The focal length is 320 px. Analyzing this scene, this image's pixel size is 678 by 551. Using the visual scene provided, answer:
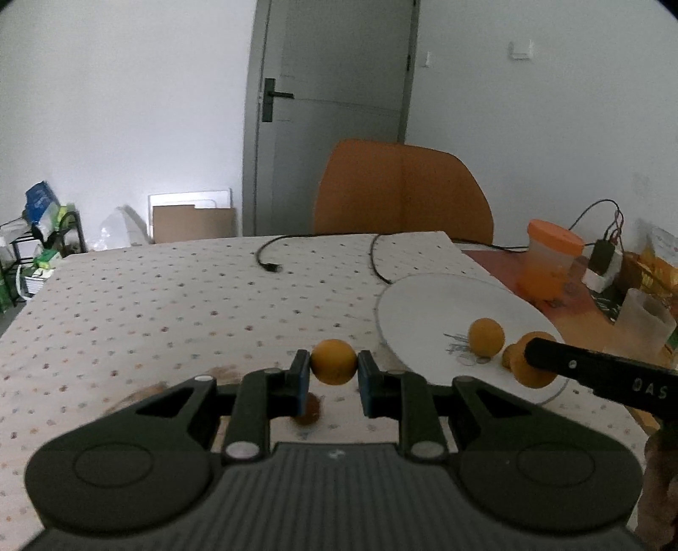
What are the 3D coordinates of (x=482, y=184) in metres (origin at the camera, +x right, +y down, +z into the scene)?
(0.572, -0.396, 1.115)

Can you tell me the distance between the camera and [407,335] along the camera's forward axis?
0.29 meters

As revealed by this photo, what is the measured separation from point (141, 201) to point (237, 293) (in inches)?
57.97

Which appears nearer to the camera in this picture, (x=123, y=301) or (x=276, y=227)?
(x=123, y=301)

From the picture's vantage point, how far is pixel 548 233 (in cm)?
37.8

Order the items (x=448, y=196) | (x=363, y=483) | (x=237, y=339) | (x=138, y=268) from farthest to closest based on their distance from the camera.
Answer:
1. (x=448, y=196)
2. (x=138, y=268)
3. (x=237, y=339)
4. (x=363, y=483)

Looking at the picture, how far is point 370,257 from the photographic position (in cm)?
45.5

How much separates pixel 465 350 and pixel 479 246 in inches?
14.40

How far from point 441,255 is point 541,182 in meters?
0.66

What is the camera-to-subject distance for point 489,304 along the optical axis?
0.34 m

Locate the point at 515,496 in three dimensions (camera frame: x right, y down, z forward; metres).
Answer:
(0.032, 0.038, 0.040)

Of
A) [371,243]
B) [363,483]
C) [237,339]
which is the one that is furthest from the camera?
[371,243]

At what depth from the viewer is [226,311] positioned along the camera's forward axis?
317 mm

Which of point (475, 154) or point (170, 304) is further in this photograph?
point (475, 154)

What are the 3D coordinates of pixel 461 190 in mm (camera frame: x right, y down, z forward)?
(317, -238, 739)

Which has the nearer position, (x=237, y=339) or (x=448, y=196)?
(x=237, y=339)

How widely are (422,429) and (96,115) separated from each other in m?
1.86

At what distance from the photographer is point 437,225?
2.494 ft

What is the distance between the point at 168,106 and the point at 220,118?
0.29 meters

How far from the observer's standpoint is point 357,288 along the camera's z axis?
0.38 meters

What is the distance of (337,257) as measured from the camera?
1.498 feet

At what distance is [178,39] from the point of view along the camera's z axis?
41.17 inches

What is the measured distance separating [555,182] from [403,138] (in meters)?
1.03
